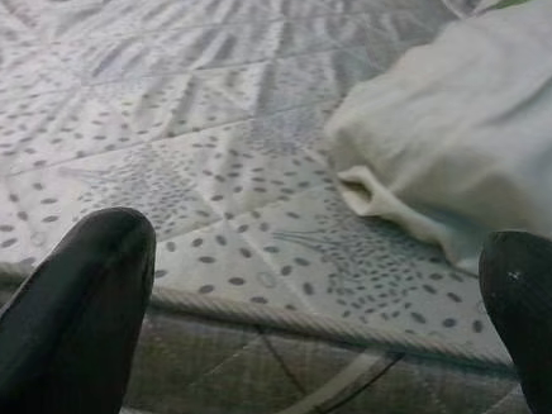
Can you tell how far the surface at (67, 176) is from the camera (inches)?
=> approximately 13.5 inches
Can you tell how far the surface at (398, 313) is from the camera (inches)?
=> approximately 11.2 inches
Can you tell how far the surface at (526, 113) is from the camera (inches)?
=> approximately 10.4 inches
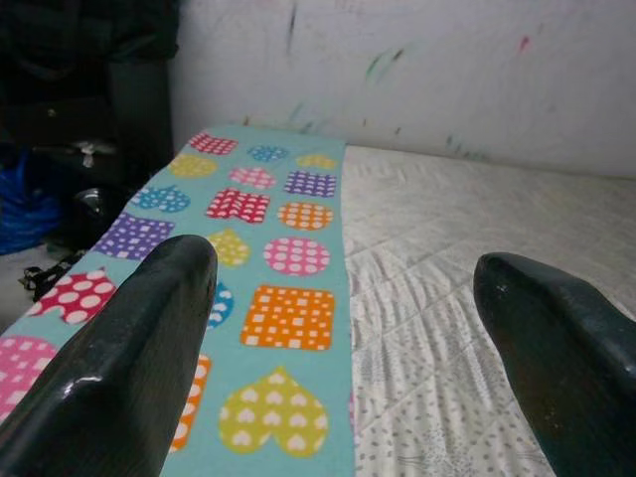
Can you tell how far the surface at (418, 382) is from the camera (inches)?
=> approximately 21.9 inches
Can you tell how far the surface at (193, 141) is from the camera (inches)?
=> approximately 46.4 inches
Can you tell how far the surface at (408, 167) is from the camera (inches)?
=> approximately 50.7 inches
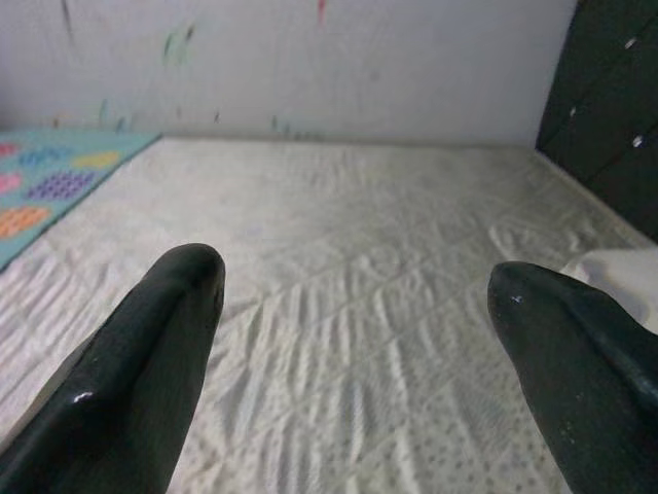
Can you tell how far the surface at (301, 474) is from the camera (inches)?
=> approximately 17.7 inches
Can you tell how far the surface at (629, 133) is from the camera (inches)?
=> approximately 37.7 inches
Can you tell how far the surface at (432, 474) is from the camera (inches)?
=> approximately 17.9 inches
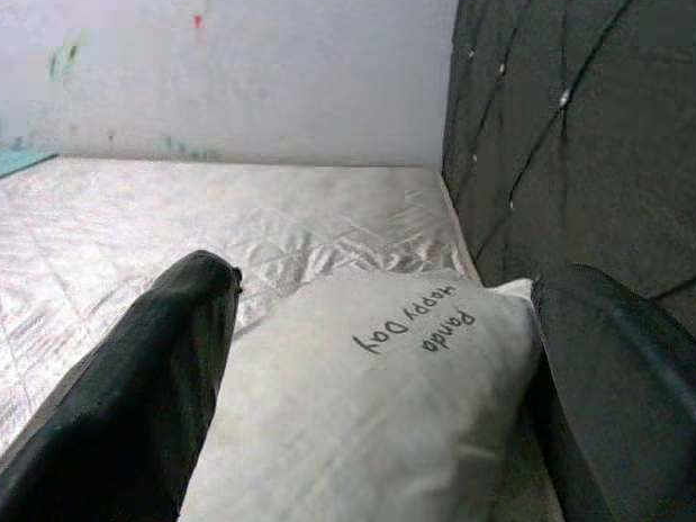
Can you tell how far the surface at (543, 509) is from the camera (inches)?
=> approximately 18.2 inches
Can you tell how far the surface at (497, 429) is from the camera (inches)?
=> approximately 16.3 inches
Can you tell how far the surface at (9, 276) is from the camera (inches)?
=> approximately 33.8 inches
